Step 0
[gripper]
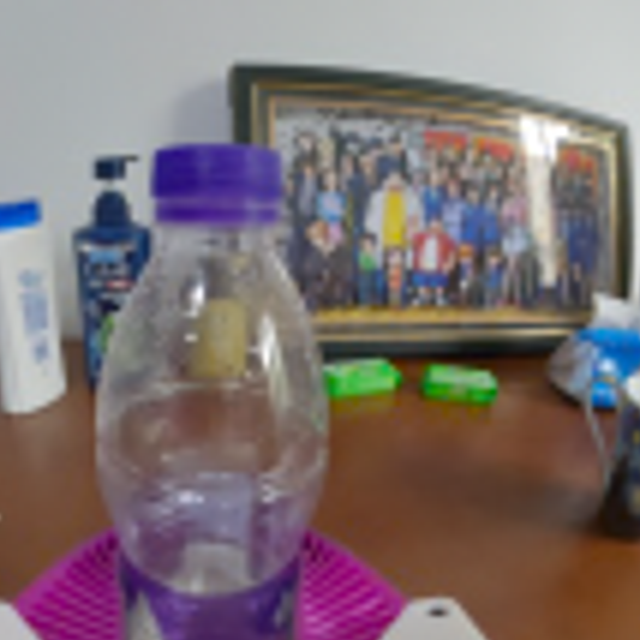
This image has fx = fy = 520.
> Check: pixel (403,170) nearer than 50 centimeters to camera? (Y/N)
N.
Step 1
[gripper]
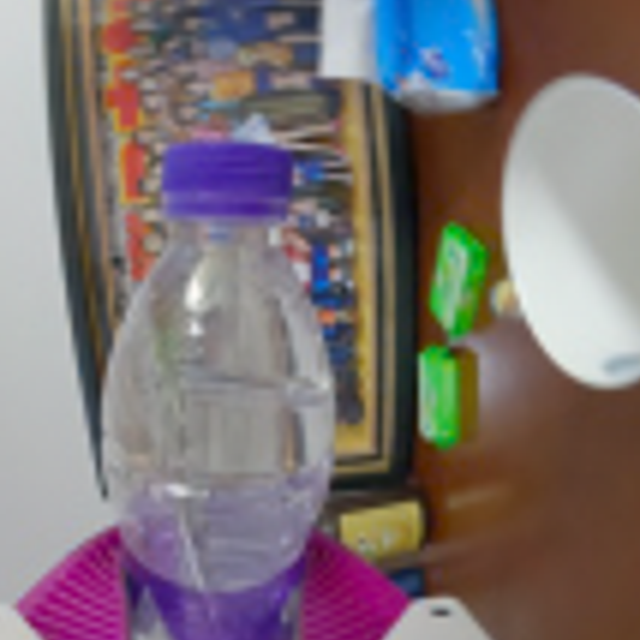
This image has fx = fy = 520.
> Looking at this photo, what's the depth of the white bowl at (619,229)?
It's roughly 17.0 centimeters from the lens.
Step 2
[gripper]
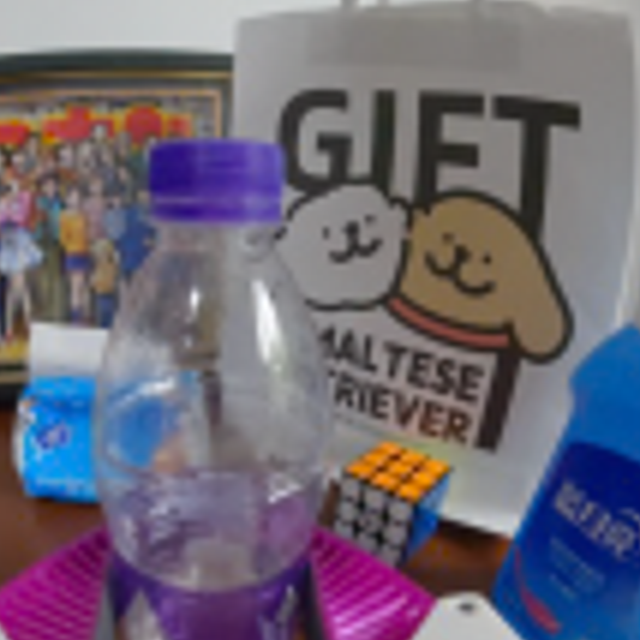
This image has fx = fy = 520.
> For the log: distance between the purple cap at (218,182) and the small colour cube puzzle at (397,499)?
About 24.7 centimeters.
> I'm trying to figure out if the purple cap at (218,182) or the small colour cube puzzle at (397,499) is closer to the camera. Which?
Going with the purple cap.
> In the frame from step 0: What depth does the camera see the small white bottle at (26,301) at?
I'd estimate 41.7 centimeters.
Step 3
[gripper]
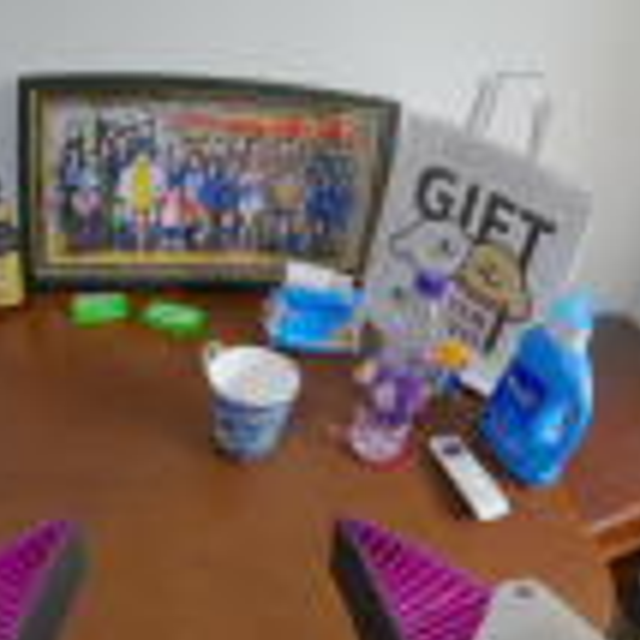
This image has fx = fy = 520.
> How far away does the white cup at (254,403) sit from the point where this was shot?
Close to 48.9 centimeters.
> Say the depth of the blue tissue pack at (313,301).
That's 75.1 centimeters.
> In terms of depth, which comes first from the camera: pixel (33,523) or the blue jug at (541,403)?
pixel (33,523)
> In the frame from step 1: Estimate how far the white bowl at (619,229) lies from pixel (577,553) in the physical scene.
Roughly 22.5 centimeters in a straight line.
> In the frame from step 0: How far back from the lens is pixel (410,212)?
Estimated at 62.3 centimeters.
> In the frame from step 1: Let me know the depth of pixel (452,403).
Depth: 44.7 centimeters.
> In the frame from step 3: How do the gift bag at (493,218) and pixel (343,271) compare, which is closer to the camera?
The gift bag at (493,218) sits closer.
